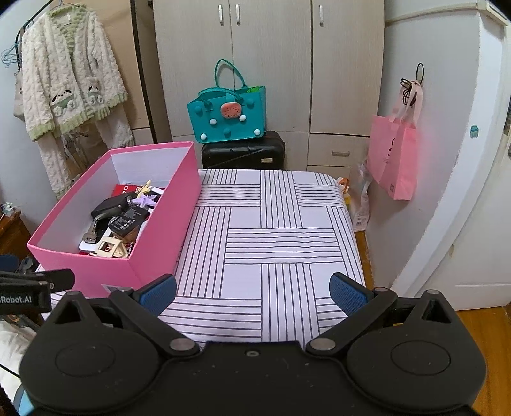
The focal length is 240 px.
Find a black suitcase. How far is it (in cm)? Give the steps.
Location: (243, 150)
Endpoints: (202, 150), (285, 150)
Apparent size = 285 - 202 = 83 px
Real size ≈ 36.1 cm
Depth = focal length * real size / apparent size = 240 * 36.1 / 83 = 104.4 cm
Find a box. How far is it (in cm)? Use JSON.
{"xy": [160, 218], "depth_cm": 29.6}
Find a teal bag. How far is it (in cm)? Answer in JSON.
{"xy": [228, 117], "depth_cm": 89.8}
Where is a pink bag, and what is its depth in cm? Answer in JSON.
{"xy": [394, 157], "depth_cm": 73.3}
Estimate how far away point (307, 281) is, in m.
0.325
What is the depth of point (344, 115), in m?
1.046
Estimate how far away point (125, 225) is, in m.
0.348
